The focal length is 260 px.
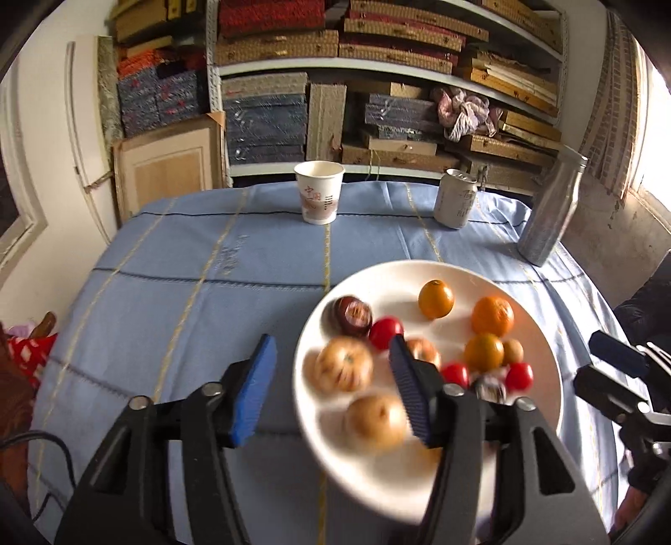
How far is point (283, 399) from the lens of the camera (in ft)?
0.645

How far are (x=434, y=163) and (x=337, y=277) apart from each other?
3.769 ft

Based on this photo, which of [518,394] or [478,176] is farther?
[478,176]

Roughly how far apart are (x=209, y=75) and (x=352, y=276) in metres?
1.199

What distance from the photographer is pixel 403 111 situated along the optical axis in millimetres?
995

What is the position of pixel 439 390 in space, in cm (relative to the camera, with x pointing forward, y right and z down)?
(7.4, 3.5, 3.8)

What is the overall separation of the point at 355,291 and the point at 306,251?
0.393 ft

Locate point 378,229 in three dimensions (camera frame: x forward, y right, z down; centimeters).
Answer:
(39.0, 7.2, -7.3)

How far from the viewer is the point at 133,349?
0.211m

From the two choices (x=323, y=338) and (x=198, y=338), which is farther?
(x=198, y=338)

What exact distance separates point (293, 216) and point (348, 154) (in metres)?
0.891

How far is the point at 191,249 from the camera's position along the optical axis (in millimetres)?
337

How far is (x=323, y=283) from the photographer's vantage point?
0.299m

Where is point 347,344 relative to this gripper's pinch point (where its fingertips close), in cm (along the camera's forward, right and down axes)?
(6.3, 1.2, 1.8)

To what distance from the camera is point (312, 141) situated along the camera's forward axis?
1.113 meters

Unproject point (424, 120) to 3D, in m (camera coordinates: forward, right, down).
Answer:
(1.019, 0.445, -0.752)

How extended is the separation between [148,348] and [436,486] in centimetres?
28.1

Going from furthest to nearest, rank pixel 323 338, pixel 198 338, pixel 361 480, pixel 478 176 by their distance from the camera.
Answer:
pixel 478 176 → pixel 198 338 → pixel 323 338 → pixel 361 480

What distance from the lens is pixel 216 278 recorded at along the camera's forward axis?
0.972 feet

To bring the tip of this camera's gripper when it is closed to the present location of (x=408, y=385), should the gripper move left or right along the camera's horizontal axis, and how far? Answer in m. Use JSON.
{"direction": "right", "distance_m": 0.029}

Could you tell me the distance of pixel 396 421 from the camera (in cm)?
14.7

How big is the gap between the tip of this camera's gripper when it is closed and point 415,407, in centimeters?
6.2

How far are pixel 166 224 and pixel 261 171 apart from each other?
0.899 meters

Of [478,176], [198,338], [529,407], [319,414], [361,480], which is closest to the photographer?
[529,407]

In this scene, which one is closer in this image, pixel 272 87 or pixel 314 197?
pixel 314 197

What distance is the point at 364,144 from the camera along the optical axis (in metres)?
1.141

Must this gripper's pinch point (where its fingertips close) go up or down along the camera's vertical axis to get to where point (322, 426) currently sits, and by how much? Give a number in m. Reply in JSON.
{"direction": "down", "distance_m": 0.072}
